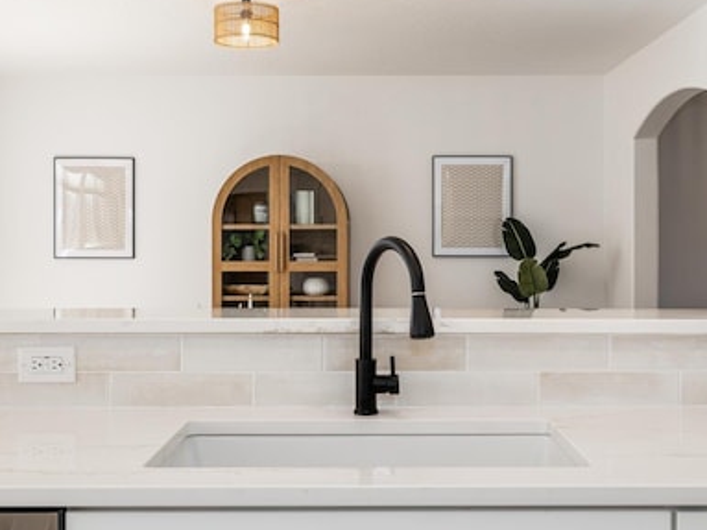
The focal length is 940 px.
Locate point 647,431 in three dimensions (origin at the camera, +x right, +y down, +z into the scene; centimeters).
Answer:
(50, 29, 161)

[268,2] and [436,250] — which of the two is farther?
[436,250]

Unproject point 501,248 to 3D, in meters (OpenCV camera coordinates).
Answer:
(1.06, -0.12, 6.70)

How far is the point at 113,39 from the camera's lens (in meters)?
5.56

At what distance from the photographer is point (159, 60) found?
6.20 meters

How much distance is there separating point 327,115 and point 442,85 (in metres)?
0.84

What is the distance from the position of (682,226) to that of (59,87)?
4461 mm

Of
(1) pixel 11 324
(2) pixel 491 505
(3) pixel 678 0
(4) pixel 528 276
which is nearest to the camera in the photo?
(2) pixel 491 505

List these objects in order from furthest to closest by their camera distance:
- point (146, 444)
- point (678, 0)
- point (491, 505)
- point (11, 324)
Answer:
point (678, 0)
point (11, 324)
point (146, 444)
point (491, 505)

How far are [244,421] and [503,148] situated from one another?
524cm

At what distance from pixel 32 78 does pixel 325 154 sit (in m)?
2.19

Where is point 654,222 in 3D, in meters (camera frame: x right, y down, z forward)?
(1.89, -0.27, 5.87)

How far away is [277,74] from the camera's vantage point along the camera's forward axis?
263 inches

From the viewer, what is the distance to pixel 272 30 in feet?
14.3

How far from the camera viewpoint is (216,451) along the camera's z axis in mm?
1732

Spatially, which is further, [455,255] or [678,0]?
[455,255]

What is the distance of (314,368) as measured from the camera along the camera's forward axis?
73.9 inches

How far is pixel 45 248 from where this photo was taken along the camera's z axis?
687 centimetres

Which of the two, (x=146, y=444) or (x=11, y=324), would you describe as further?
(x=11, y=324)

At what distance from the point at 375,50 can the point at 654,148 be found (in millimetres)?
1866

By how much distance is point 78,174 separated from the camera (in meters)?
6.83

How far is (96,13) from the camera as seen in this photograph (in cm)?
493

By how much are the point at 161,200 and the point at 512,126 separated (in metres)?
2.57
